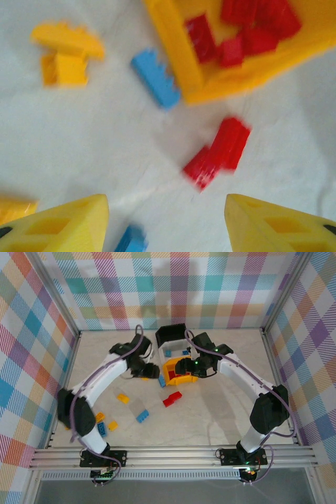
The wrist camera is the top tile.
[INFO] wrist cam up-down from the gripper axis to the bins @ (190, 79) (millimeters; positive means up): 24
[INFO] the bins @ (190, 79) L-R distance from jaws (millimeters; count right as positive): 25
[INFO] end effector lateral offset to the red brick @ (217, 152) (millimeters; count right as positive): 61
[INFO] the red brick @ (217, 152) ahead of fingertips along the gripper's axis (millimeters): 133
